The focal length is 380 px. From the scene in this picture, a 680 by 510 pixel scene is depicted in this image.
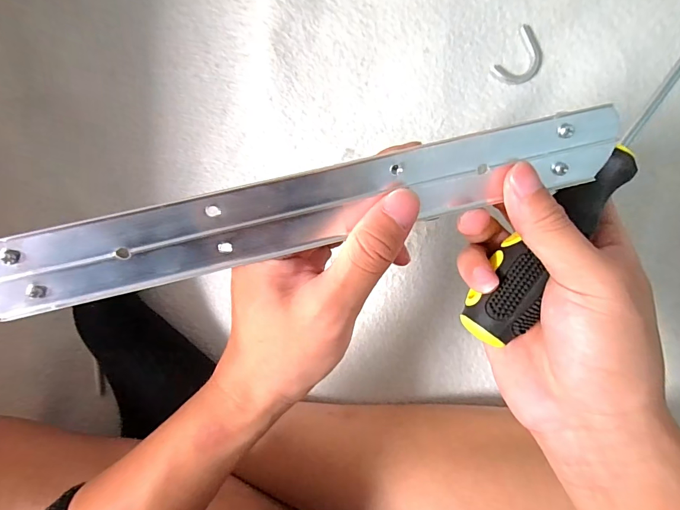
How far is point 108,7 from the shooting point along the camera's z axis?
347 millimetres

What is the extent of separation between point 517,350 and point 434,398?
0.15m

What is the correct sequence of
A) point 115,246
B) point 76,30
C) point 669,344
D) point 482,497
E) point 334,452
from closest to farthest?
point 115,246, point 482,497, point 334,452, point 669,344, point 76,30

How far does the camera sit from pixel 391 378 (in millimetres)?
324

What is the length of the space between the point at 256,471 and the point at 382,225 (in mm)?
237

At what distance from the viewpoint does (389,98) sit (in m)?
0.33

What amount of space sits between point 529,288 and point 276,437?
0.722 feet

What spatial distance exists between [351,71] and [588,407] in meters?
0.29

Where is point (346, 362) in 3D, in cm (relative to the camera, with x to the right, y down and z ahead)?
(0.5, 9.1, 32.5)

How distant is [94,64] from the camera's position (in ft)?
1.14

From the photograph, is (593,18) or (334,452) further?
(593,18)

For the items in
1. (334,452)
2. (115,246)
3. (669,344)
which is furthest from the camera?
(669,344)

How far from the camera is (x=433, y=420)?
28.6cm

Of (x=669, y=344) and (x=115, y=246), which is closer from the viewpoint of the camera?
(x=115, y=246)

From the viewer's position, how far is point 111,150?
0.34 m

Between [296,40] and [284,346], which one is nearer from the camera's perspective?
[284,346]

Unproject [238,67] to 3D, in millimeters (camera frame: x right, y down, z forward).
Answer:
(-90, -165, 333)

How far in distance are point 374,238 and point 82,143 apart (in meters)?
0.33

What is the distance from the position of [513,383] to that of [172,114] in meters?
0.34

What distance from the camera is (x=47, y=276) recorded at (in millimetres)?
145

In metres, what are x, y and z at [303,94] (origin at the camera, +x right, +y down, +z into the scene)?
(-0.033, -0.139, 0.329)

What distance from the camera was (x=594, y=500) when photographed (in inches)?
6.63

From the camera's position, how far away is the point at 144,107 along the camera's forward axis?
1.118 ft
